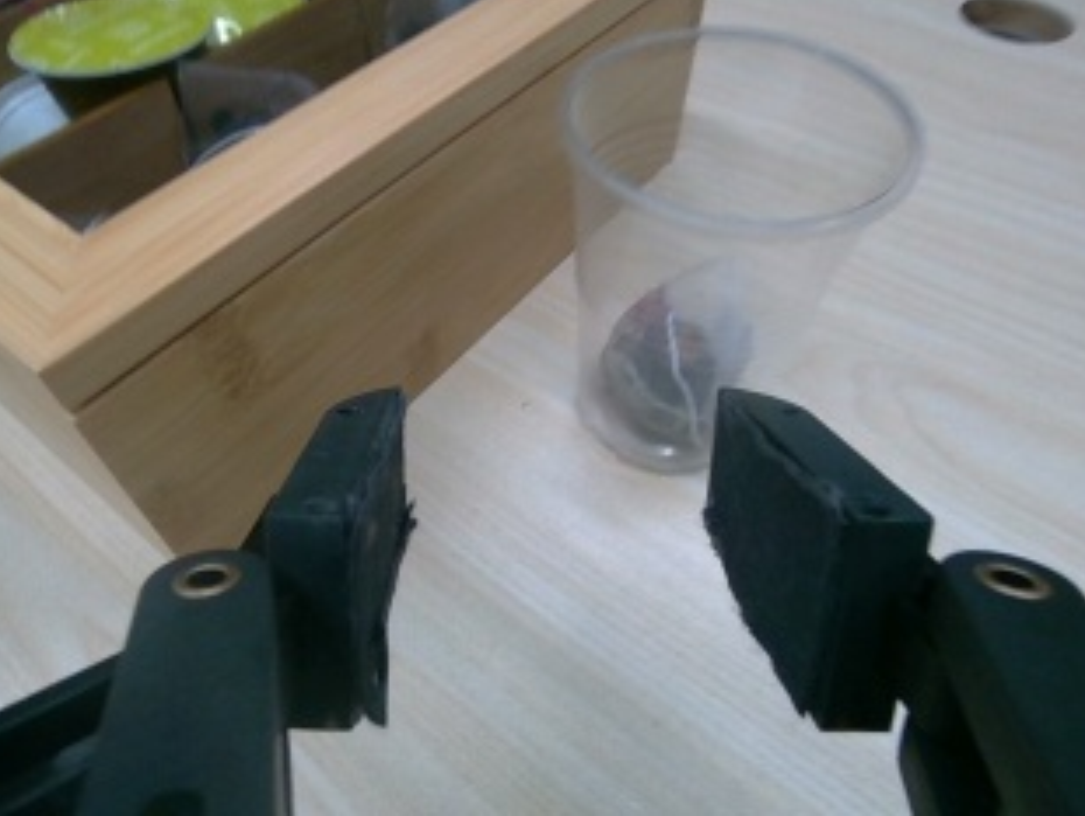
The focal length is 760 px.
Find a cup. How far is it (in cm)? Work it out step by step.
Position in the image: (743, 141)
Opposite edges: (577, 353), (809, 42)
Apparent size = √((809 - 577)² + (353 - 42)²) = 388 px
Real size ≈ 8.7 cm
Distance from the camera = focal length · real size / apparent size = 760 · 8.7 / 388 = 17.0 cm
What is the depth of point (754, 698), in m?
0.171
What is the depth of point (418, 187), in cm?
17.7
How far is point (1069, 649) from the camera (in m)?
0.056
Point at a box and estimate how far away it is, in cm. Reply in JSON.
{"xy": [295, 274], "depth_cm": 15.7}
